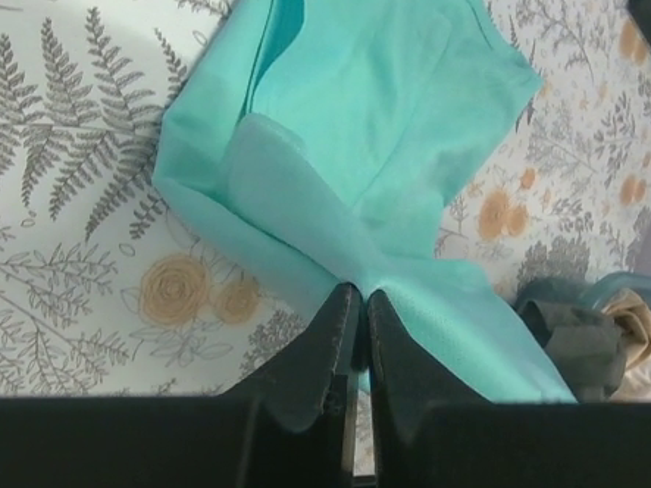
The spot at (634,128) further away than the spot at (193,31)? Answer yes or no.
Yes.
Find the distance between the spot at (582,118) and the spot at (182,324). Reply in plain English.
Roughly 43 cm.
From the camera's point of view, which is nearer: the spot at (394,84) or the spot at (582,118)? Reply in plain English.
Going with the spot at (394,84).
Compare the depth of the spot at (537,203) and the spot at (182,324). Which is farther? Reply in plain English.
It would be the spot at (537,203).
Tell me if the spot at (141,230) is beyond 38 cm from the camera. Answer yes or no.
No.
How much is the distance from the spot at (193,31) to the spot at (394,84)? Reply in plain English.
13 cm or so.
